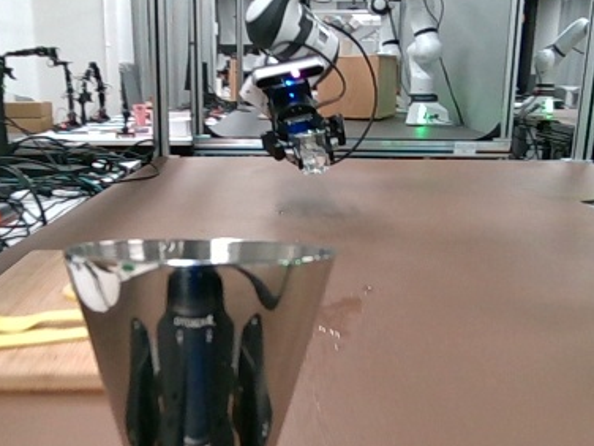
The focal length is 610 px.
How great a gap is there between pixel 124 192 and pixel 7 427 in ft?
2.840

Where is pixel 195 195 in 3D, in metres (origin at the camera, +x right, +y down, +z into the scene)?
(-0.203, -0.054, 1.203)

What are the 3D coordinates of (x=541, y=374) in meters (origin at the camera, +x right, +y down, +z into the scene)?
(0.190, 0.118, 0.490)

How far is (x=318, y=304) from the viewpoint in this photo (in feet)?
0.373

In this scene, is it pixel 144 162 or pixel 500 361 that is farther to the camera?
pixel 144 162

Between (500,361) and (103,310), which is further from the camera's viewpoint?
(500,361)

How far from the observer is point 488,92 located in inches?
102.01

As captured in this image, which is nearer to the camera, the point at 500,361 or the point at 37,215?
the point at 500,361

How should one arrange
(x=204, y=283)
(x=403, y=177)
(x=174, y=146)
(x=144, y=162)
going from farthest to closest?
(x=174, y=146)
(x=144, y=162)
(x=403, y=177)
(x=204, y=283)

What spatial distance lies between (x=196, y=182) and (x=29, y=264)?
671 mm

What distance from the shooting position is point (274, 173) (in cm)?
149.9

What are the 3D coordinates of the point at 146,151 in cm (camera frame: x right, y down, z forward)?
(-48.4, -23.0, 193.5)

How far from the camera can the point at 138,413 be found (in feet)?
0.332

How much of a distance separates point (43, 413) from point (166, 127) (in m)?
1.358

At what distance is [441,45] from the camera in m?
3.025

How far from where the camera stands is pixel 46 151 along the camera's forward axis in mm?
1435

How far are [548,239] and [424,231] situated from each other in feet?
0.563

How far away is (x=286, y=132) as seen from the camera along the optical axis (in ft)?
2.971

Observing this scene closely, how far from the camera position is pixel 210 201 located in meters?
1.132

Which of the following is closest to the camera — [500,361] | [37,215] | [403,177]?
[500,361]

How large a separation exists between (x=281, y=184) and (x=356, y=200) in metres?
0.229

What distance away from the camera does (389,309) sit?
0.619m

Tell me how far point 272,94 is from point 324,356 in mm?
492
